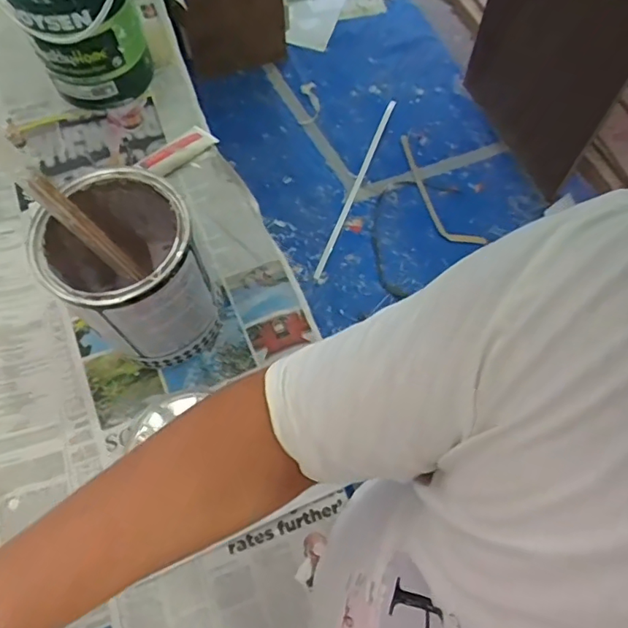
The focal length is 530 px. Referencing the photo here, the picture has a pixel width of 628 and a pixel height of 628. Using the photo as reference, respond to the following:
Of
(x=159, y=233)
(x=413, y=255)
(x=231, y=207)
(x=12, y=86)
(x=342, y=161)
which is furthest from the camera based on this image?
(x=342, y=161)

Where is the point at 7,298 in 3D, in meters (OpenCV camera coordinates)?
(-0.422, -0.022, 0.738)

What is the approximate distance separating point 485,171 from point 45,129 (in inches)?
61.44

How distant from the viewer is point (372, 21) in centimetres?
235.6

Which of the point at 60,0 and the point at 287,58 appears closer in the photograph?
the point at 60,0

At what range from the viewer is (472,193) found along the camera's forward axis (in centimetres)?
192.6

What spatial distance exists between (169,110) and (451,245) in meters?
1.16

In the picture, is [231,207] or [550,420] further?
[231,207]

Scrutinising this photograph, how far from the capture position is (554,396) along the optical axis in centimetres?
20.0

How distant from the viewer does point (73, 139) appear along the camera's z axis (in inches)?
33.96

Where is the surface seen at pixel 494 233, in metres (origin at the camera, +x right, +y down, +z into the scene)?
(0.626, -0.280, 1.825)

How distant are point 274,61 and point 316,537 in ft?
6.58

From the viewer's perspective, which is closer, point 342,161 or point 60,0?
point 60,0

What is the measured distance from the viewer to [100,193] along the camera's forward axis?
24.06 inches

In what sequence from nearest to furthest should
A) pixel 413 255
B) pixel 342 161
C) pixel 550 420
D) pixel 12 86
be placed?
1. pixel 550 420
2. pixel 12 86
3. pixel 413 255
4. pixel 342 161

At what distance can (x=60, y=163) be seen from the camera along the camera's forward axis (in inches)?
33.40

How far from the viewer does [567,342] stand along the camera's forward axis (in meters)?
0.20

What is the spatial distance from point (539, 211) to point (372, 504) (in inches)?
66.15

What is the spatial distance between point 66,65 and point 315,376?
0.74 m

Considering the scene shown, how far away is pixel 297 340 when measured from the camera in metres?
0.71

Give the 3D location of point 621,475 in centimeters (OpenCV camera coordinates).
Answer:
(11.0, 5.8, 18.6)

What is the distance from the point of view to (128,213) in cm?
66.6

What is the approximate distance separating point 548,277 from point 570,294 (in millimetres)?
13
